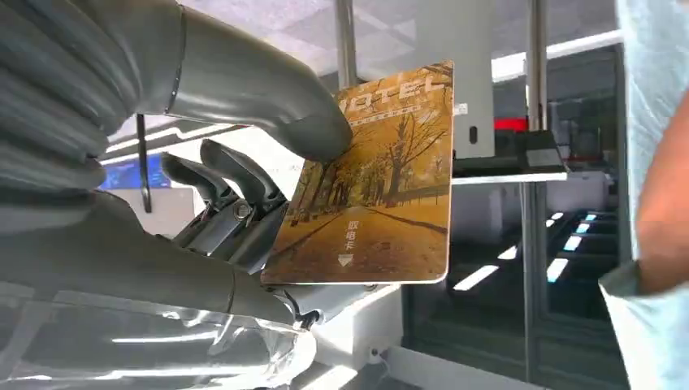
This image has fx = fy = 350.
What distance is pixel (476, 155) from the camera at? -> 951 millimetres
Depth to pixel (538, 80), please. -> 1250 millimetres
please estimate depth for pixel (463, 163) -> 960 millimetres
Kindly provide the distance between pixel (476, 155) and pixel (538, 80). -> 545 millimetres
